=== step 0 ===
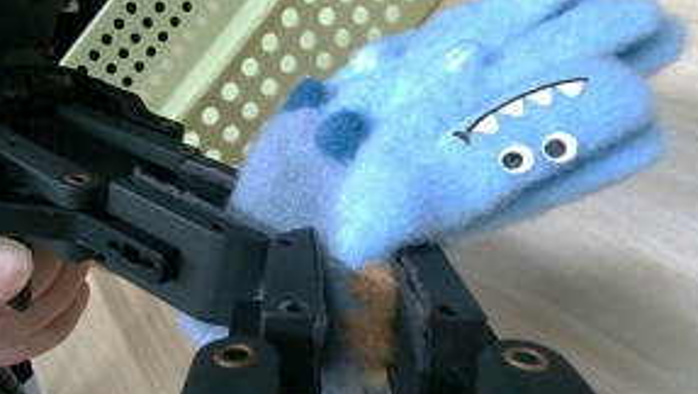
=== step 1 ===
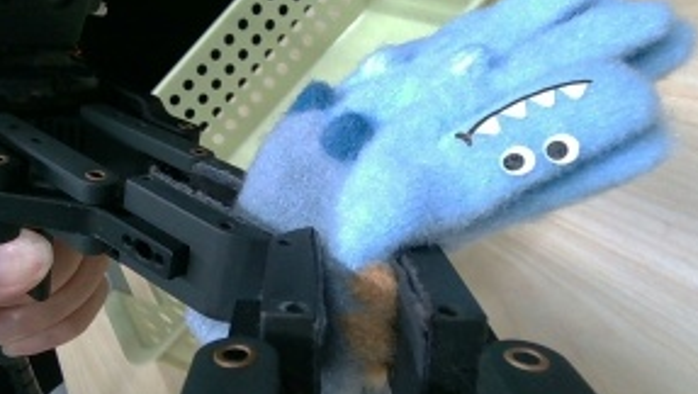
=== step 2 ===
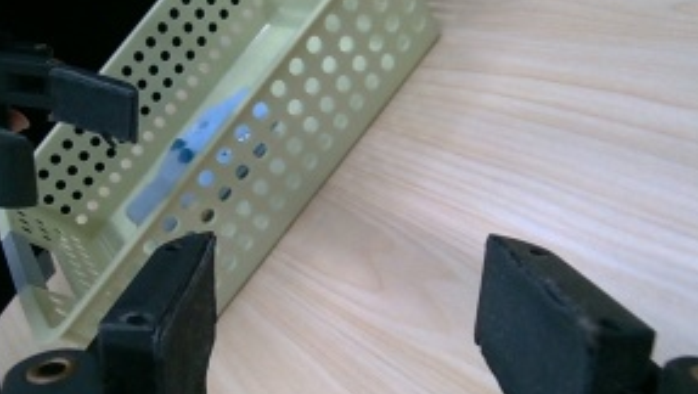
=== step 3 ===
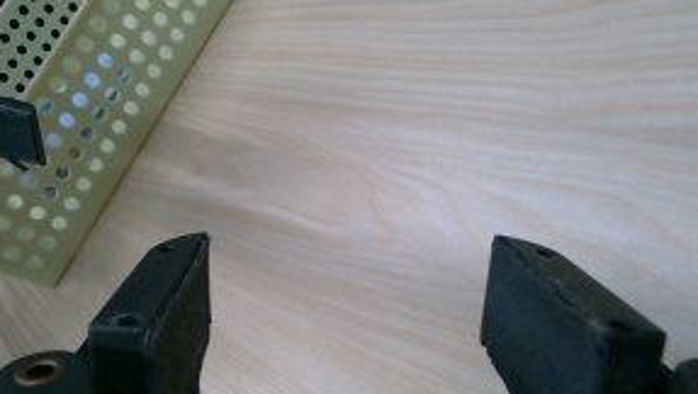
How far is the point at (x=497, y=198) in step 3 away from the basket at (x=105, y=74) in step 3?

0.26 m

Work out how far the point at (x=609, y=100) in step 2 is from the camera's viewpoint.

0.26 m

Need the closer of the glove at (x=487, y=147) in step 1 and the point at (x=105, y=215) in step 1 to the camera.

the glove at (x=487, y=147) in step 1

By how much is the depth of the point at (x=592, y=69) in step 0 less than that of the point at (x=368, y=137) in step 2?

0.24 m

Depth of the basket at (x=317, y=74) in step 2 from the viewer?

0.29 m

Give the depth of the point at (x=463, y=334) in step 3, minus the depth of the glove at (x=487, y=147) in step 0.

0.09 m

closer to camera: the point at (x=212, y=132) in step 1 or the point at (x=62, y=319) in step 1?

the point at (x=62, y=319) in step 1

